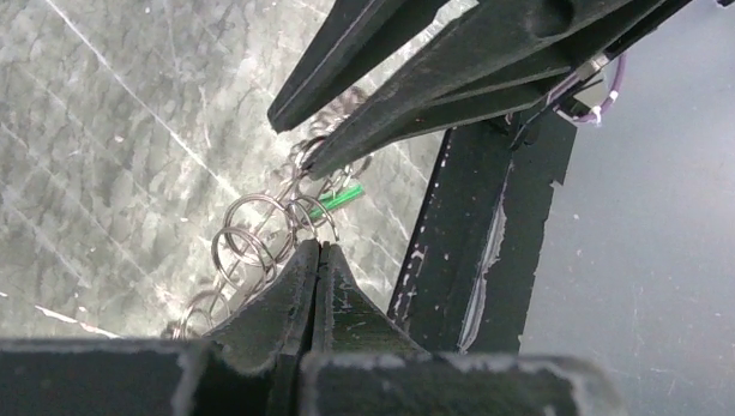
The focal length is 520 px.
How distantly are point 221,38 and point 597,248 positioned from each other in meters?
0.378

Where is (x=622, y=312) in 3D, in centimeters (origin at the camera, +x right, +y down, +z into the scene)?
(23.5, 9.6, 48.8)

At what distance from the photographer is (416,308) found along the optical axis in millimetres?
402

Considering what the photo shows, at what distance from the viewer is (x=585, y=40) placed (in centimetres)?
13.2

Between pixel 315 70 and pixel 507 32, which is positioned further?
pixel 315 70

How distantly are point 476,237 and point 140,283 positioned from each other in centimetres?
26.1

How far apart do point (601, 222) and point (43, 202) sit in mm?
461

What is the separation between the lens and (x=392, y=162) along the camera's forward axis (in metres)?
0.418

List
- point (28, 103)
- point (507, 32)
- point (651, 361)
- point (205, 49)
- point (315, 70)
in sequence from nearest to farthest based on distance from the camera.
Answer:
point (507, 32) < point (315, 70) < point (28, 103) < point (205, 49) < point (651, 361)

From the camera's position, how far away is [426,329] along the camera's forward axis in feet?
1.317

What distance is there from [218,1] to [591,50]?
322 mm

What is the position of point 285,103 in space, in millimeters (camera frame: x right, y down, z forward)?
(-23, -29, 144)

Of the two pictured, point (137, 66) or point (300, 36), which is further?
point (300, 36)

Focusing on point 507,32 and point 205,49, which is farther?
point 205,49

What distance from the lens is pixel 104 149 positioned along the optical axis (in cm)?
33.0

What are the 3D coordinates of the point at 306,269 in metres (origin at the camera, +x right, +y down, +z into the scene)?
(-0.014, 0.014, 0.118)

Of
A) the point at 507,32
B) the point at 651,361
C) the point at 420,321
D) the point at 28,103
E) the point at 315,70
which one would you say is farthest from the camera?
the point at 651,361

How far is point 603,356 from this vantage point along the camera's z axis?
46.8 centimetres

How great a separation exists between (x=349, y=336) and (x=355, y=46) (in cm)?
8.2

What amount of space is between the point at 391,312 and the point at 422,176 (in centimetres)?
11.3

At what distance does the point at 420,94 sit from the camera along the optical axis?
0.415 ft

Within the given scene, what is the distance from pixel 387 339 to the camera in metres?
0.081

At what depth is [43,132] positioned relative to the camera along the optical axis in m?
0.316
